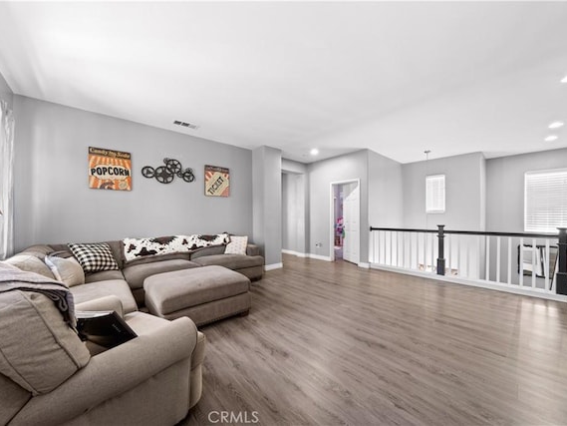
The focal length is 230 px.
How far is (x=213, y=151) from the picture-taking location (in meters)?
4.64

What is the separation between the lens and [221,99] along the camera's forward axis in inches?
117

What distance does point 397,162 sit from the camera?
21.2 feet

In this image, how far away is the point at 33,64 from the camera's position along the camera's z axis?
2349mm

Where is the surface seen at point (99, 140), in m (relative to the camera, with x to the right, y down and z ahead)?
(-2.68, -1.06, 3.47)

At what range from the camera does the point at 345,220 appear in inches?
236

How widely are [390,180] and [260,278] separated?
4.36 m

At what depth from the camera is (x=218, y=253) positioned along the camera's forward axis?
4295 millimetres

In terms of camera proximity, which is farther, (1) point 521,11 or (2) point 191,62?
(2) point 191,62

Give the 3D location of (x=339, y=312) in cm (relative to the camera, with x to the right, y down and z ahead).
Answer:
(67, 118, 270)

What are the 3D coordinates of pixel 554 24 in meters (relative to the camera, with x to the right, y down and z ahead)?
(2.06, -1.43, 1.66)

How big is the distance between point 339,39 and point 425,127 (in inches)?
107

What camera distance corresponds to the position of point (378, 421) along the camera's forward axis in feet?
4.22

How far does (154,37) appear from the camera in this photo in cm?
195

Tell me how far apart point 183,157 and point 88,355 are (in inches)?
149

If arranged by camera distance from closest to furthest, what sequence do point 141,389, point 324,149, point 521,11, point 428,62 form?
point 141,389, point 521,11, point 428,62, point 324,149

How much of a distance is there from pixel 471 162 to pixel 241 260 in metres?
5.87

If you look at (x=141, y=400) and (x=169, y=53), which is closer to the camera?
(x=141, y=400)

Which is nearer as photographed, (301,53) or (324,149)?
(301,53)

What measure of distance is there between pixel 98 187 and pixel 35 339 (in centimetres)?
333

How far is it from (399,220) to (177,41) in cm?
643

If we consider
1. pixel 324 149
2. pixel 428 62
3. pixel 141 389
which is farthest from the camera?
pixel 324 149

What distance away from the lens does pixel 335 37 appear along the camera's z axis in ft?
6.18
